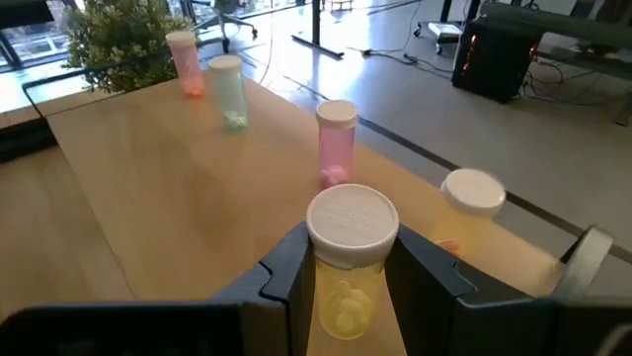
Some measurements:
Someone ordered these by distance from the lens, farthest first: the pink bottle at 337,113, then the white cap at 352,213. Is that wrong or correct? correct
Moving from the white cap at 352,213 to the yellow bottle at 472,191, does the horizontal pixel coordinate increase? yes
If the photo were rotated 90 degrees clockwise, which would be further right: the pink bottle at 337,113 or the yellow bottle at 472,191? the pink bottle
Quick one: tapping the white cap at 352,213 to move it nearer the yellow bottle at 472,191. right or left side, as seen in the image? left
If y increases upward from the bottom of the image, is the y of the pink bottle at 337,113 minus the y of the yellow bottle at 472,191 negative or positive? positive
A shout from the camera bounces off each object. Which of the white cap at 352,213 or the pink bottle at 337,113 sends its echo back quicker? the white cap
